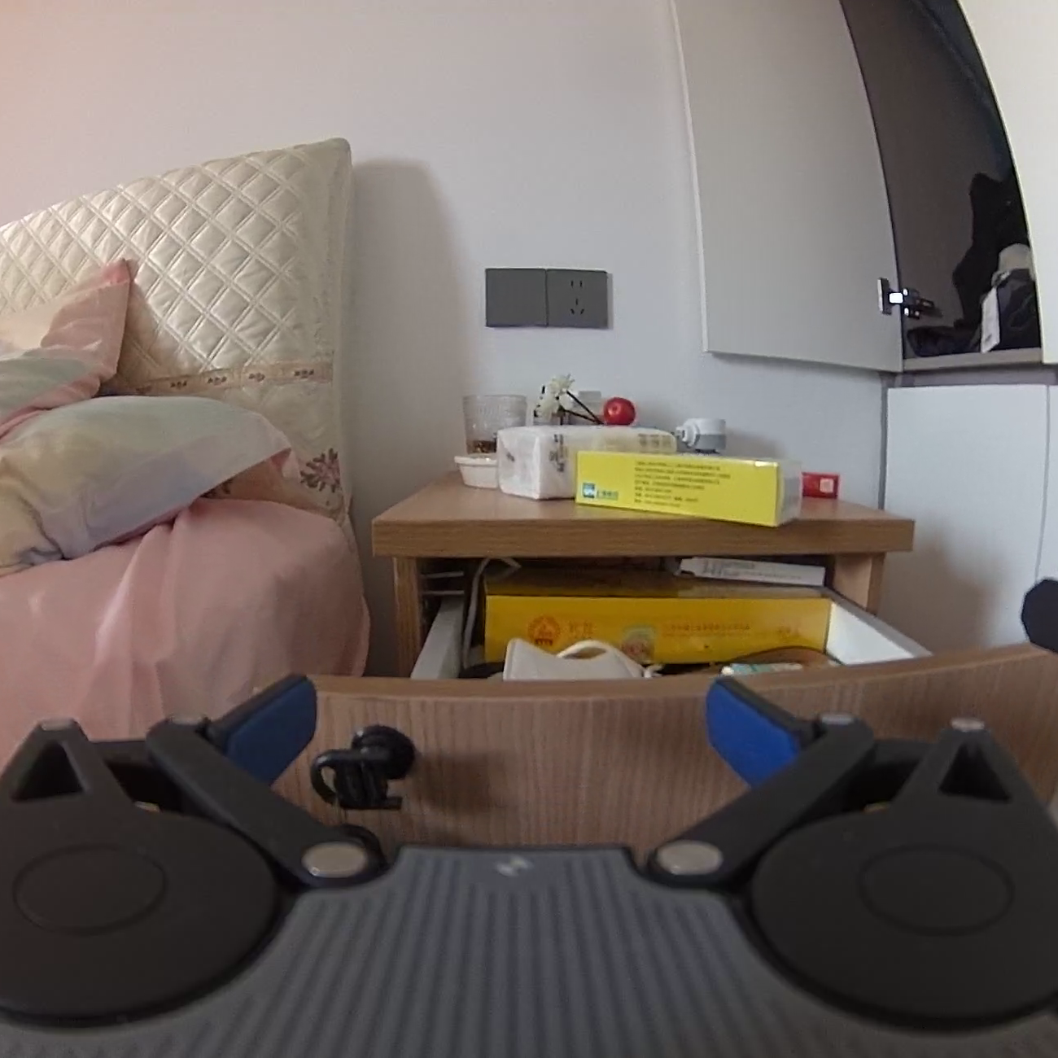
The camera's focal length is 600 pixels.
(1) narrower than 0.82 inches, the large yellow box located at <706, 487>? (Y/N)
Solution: N
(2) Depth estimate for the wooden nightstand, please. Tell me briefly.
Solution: 15.4 inches.
